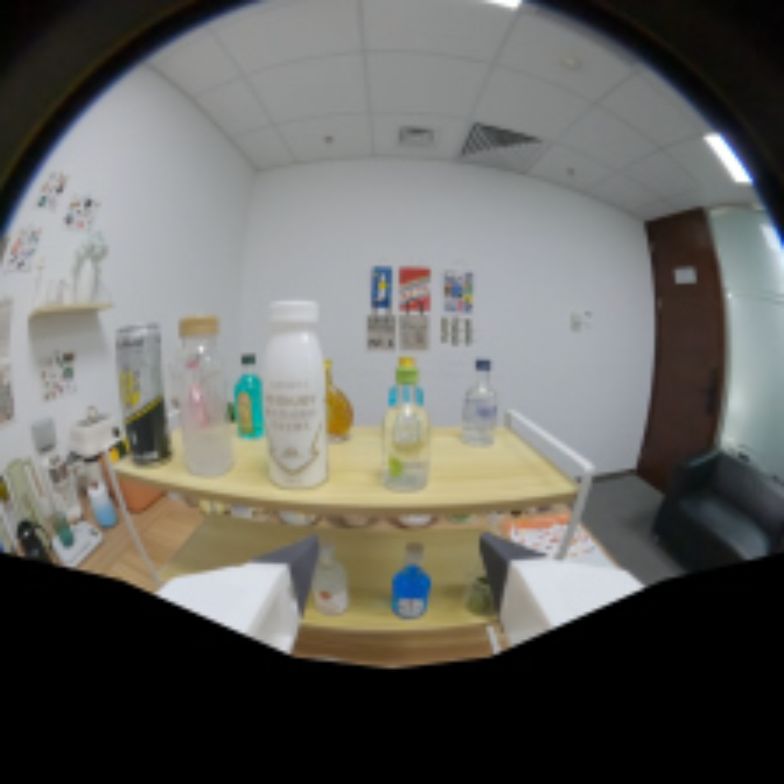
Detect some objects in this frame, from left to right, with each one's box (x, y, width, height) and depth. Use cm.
black beverage can: [116, 322, 56, 144], 21.1 cm
clear bottle with gold cap: [172, 315, 62, 161], 22.1 cm
blue liquid bottle: [234, 354, 28, 84], 33.3 cm
white yogurt bottle: [262, 301, 67, 189], 21.6 cm
clear bottle with white cap: [312, 539, 38, 77], 25.9 cm
clear bottle with gold cap: [326, 360, 28, 81], 34.0 cm
clear bottle with yellow cap: [382, 368, 48, 126], 23.1 cm
blue liquid bottle: [392, 542, 38, 78], 26.1 cm
clear bottle with dark cap: [462, 360, 35, 88], 32.9 cm
green glass jar: [466, 574, 28, 42], 26.8 cm

